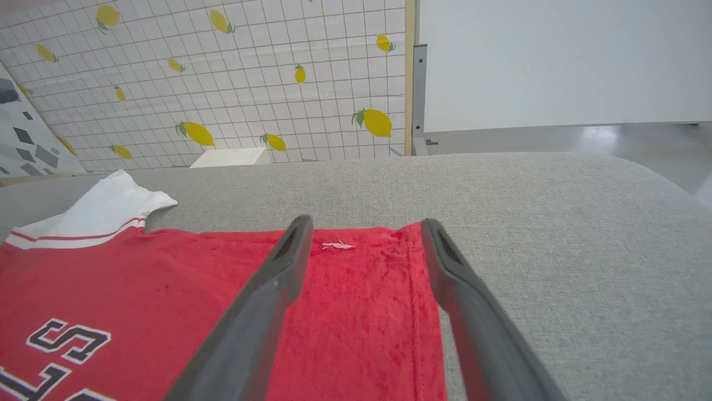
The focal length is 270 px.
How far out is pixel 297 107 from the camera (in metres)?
0.82

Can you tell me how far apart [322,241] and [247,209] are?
0.348 feet

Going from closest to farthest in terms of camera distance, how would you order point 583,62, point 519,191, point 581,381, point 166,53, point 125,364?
1. point 581,381
2. point 125,364
3. point 519,191
4. point 166,53
5. point 583,62

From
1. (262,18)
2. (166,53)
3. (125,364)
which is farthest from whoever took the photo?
(166,53)

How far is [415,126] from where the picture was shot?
97.3 centimetres

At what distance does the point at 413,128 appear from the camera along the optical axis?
38.34 inches

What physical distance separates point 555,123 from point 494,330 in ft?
3.77

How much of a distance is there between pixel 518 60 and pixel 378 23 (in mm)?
480

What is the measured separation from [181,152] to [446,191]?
3.298ft

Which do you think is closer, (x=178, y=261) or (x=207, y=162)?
(x=178, y=261)

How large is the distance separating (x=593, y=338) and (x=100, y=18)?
1159 millimetres

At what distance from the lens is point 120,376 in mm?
165

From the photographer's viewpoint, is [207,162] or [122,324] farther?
[207,162]

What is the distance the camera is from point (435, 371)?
153mm

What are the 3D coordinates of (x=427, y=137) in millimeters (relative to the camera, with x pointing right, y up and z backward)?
(266, 229, -1035)

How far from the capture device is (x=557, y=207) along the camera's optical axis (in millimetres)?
255

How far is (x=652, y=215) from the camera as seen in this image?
24.2cm

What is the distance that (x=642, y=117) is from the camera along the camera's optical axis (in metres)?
0.90

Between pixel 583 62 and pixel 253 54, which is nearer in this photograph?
pixel 253 54

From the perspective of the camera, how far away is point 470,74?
88.3cm

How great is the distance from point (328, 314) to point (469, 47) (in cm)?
92.1

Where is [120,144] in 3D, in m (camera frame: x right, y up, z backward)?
(-0.862, 0.199, -0.977)

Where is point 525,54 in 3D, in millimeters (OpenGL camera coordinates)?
(518, 442, -831)
